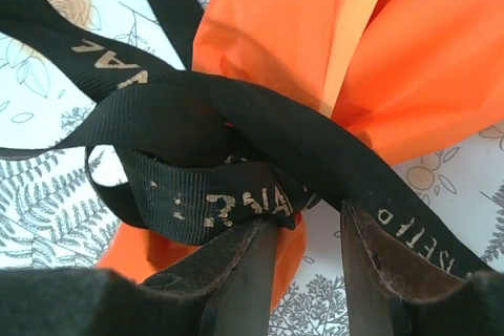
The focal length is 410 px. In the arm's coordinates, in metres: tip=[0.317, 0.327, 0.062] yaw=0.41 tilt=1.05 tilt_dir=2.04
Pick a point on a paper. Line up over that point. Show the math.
Paper: at (479, 31)
Where the gripper would land: (308, 207)
Offset right in the picture: about 0.059 m
Offset up in the picture: about 0.057 m
Picture right, in the arm's axes = (cos(yaw), sin(yaw)) = (cos(0.41), sin(0.41)) = (0.917, 0.399)
Picture up, in the arm's axes = (-sin(yaw), cos(yaw)) = (-0.399, 0.917)
Move = offset right * picture right + offset up * picture up = 0.059 * (0.917, 0.399) + 0.057 * (-0.399, 0.917) = (0.031, 0.076) m
New position = tip + move = (0.317, 0.327) + (0.031, 0.076) = (0.348, 0.403) m
Distance to move = sqrt(0.031^2 + 0.076^2) = 0.082 m
Lined up already (within 0.02 m)? 0.082 >= 0.02, so no
